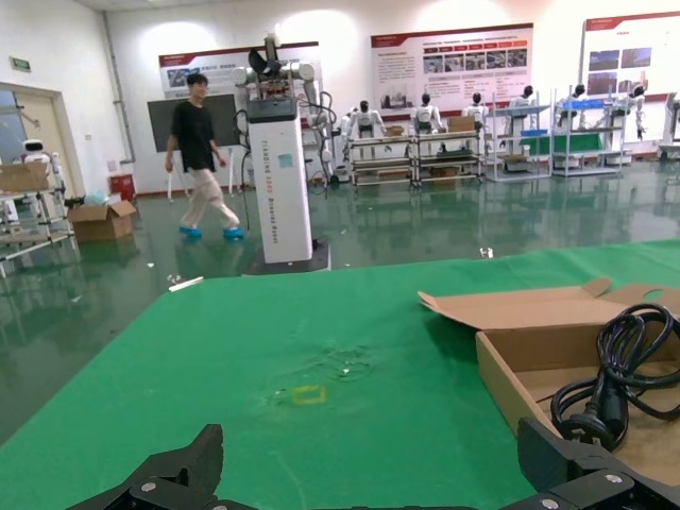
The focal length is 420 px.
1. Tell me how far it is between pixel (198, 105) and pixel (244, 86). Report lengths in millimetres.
1420 mm
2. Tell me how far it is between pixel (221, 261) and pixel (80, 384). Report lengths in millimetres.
3074 mm
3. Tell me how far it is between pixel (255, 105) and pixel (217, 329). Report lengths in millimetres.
2324 mm
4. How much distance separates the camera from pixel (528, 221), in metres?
3.815 m
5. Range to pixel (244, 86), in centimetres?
261.9 cm
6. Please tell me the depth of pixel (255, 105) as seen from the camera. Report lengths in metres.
2.711 m
